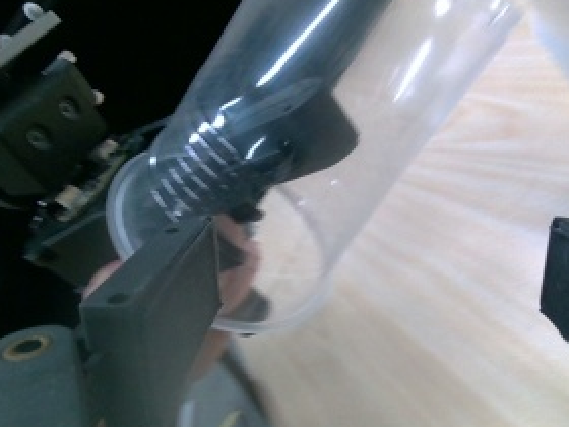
Depth to point (313, 306), please.
Answer:
It's about 34.0 centimetres away.
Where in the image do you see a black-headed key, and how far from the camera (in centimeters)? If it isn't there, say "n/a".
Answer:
n/a
What's the distance to the cup at (318, 100) from the camera position? If it isn't there, say "n/a".
Answer:
It's about 12.6 centimetres away.
